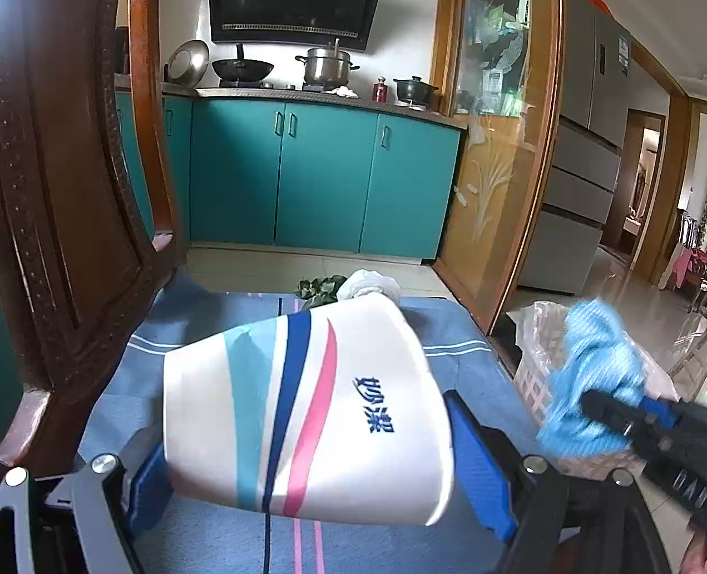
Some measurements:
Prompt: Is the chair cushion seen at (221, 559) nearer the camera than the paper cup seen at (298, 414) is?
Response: no

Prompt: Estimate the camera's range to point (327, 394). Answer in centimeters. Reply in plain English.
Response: From the lens, point (327, 394) is about 10.0 centimeters away.

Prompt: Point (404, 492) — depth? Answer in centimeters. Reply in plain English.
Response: The distance from the camera to point (404, 492) is 8.8 centimeters.

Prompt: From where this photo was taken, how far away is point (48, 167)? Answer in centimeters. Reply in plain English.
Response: In this image, the depth of point (48, 167) is roughly 14.4 centimeters.

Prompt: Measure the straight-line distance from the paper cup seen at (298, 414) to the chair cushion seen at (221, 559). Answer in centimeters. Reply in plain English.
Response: The real-world distance between the paper cup seen at (298, 414) and the chair cushion seen at (221, 559) is approximately 16.3 centimeters.

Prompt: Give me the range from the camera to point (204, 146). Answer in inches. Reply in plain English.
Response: From the viewpoint of this photo, point (204, 146) is 53.2 inches away.

